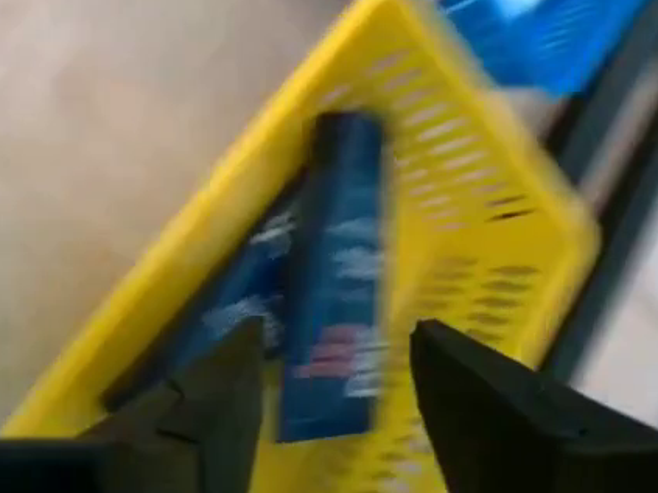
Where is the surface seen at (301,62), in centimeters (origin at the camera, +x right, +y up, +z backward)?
(-1.1, 6.7, -18.3)

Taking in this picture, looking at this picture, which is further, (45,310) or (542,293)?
(542,293)

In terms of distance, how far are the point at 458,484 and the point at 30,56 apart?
0.150m

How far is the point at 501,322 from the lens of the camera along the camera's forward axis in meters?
0.178

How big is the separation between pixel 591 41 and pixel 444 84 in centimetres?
6.5

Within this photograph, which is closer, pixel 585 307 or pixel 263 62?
pixel 263 62

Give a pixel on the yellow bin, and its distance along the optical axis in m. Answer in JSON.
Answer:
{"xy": [470, 153], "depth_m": 0.172}

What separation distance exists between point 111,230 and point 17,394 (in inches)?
2.13

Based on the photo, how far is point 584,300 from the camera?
0.263 metres

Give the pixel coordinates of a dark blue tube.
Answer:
(335, 279)

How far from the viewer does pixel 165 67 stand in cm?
15.7

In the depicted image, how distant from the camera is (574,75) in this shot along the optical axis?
0.171 metres

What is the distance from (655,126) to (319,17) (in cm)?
21.6

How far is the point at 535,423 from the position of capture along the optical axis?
6.4 cm

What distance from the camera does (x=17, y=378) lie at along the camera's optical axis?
0.449 ft

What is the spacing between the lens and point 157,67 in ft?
0.510

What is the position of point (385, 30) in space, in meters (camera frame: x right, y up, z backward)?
(0.015, 0.058, -0.137)

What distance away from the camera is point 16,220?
0.444 feet

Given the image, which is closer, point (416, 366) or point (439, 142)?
point (416, 366)
